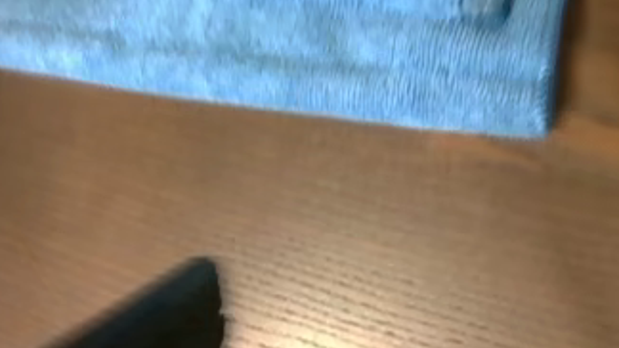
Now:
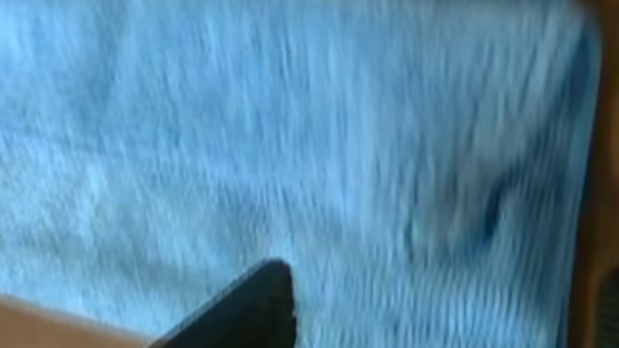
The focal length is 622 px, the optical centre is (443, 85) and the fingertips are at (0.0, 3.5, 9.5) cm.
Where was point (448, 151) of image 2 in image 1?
out of view
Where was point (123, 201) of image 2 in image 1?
[227, 17]
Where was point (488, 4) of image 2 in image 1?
out of view
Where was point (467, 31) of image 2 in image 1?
out of view
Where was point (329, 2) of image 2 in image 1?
out of view
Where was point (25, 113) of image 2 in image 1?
out of view
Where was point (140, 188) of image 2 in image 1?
[241, 7]
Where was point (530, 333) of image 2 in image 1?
[535, 68]
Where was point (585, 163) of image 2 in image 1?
out of view
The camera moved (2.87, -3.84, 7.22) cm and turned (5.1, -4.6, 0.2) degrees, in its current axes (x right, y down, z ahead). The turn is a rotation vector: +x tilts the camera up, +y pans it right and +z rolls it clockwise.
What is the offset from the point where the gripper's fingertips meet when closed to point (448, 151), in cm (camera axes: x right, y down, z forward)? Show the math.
Match in image 1: out of view, so can't triangulate
Depth: about 12.7 cm
Right of the camera = (x - centre x) * depth / focal length = (448 - 443) * 12.7 / 622 = 0.1 cm
Down from the camera = (y - centre y) * depth / focal length = (151 - 85) * 12.7 / 622 = 1.3 cm
From the fingertips = (right, down, depth) - fingertips = (0.1, 1.3, 12.7) - (0.0, 3.5, 9.5) = (0.1, -2.2, 3.2) cm
Between the fingers? no
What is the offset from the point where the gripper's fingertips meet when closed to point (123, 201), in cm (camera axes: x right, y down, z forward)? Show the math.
Match in image 1: (227, 17)
Lens distortion: small
Without the rotation = (227, 17) rotated by (-5.1, 4.6, -0.2) degrees = (282, 74)
Parallax in x = 282 - 123 = 159 px
Pixels from centre = 282 - 443 = -161 px
Depth = (focal length * move right - pixels from centre * move ahead) / parallax = (622 * 2.87 - (-161) * 7.22) / 159 = (1785.14 - (-1162.42)) / 159 = 2947.56 / 159 = 18.5 cm
Right of the camera = (x - centre x) * depth / focal length = (123 - 443) * 18.5 / 622 = -9.5 cm
Down from the camera = (y - centre y) * depth / focal length = (201 - 85) * 18.5 / 622 = 3.5 cm
From the fingertips = (right, down, depth) - fingertips = (-9.5, 3.5, 18.5) - (0.0, 3.5, 9.5) = (-9.5, 0.0, 9.0) cm
Between the fingers? no
